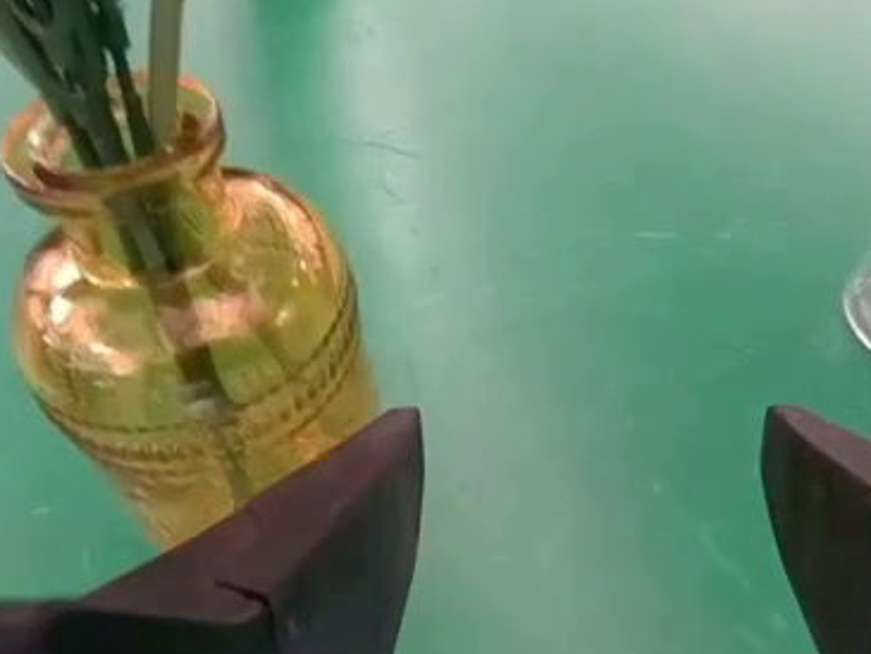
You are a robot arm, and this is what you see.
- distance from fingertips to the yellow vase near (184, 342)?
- 7.7 cm
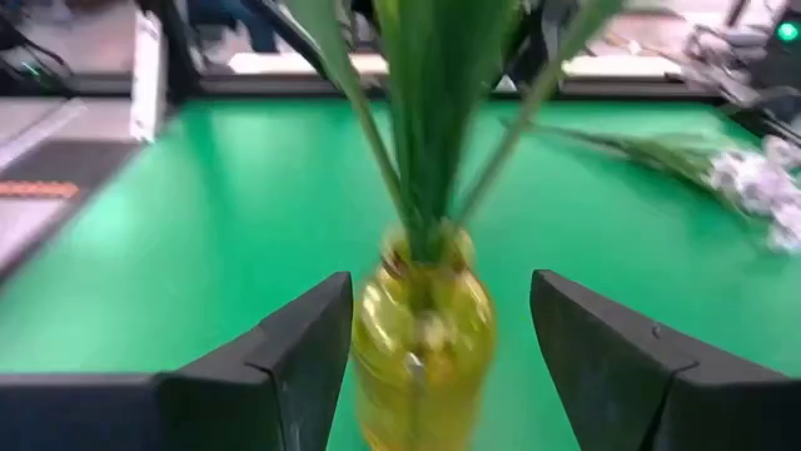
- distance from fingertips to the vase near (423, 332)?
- 3.4 cm
